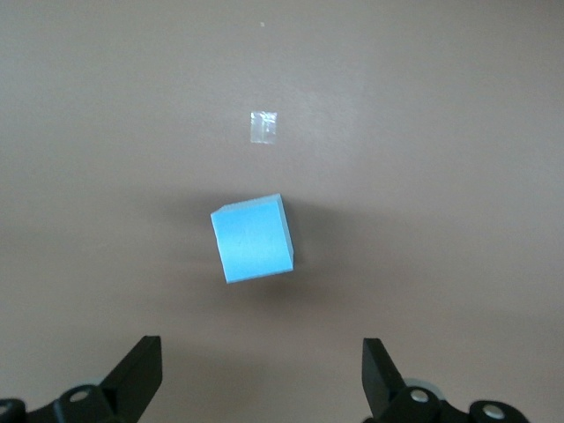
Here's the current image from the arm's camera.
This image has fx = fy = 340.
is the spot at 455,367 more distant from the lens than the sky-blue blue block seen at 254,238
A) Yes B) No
A
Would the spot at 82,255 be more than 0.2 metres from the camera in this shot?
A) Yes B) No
A
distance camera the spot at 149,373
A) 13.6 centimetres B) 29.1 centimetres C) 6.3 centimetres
A
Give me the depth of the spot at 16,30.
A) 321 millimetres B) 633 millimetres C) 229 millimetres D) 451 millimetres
A
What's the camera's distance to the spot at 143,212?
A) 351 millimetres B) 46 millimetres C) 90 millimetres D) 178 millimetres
A
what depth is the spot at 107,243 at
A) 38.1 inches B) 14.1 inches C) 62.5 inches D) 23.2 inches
B
